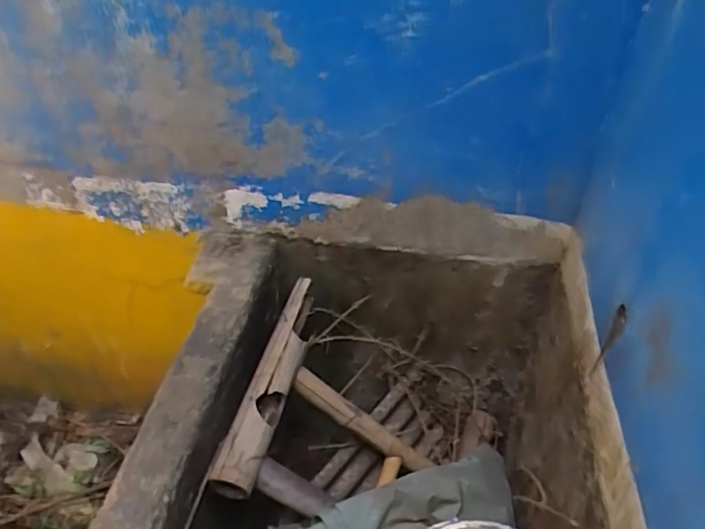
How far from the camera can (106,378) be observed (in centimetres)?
136.8

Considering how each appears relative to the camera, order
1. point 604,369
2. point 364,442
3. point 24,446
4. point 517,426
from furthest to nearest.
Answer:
point 517,426 → point 24,446 → point 364,442 → point 604,369

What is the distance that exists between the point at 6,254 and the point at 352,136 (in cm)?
72.3

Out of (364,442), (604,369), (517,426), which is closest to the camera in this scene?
(604,369)

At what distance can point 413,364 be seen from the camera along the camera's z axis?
1.435 meters

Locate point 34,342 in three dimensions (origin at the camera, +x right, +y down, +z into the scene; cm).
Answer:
(-70.5, 17.7, 130.1)

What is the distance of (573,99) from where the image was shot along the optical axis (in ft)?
4.177

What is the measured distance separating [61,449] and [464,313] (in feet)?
3.421

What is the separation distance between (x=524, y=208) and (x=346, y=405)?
1.985 ft

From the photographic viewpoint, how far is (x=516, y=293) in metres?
1.392

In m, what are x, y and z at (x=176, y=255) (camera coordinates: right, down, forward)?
(-0.351, -0.015, 1.176)

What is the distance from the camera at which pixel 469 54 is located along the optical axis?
45.50 inches

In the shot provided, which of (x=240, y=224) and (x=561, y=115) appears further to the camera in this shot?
(x=561, y=115)

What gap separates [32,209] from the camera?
1.097m

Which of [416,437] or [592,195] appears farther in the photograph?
[416,437]

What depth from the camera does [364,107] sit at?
108.8 centimetres

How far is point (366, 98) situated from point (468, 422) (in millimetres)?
978

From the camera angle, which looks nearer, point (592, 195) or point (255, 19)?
point (255, 19)

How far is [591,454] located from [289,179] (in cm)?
74.3

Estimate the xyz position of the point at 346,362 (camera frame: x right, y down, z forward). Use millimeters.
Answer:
(-13, 240, 1380)

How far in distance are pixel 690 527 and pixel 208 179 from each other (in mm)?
900

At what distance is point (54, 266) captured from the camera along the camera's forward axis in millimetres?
1186

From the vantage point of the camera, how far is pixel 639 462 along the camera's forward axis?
74.9 cm
